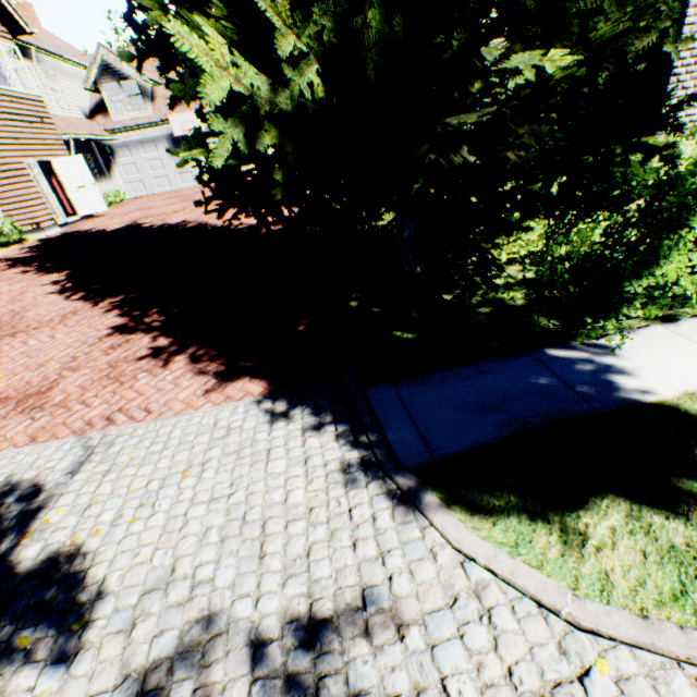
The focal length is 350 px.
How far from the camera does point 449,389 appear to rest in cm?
390

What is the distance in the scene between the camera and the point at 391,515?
2773 millimetres

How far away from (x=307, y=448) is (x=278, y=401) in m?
0.98

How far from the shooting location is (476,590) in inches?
88.9

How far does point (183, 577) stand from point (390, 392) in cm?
253

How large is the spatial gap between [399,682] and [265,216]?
490 cm

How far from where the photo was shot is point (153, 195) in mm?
21969

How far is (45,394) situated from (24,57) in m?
19.8

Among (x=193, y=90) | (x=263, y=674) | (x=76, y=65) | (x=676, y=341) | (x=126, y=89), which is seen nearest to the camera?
(x=263, y=674)

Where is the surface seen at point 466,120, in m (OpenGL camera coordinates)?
(1.37, 2.64, -4.03)

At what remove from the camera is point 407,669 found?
1.99 meters

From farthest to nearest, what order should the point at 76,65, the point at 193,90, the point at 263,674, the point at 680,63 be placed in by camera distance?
the point at 76,65 > the point at 680,63 > the point at 193,90 > the point at 263,674

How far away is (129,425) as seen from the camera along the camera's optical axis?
438 centimetres

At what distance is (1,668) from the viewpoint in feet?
7.52

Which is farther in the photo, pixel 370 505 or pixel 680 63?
pixel 680 63

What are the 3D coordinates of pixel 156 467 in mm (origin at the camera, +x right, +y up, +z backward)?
(-2013, -1249, -3650)

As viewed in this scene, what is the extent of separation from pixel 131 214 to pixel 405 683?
59.4 feet

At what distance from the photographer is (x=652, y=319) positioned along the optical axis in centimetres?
442

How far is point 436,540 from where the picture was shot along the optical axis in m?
2.56

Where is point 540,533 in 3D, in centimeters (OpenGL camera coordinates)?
(135, -130, -245)

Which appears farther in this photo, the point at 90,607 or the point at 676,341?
the point at 676,341

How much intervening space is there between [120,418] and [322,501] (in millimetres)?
3173

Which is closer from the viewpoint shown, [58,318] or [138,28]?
[138,28]
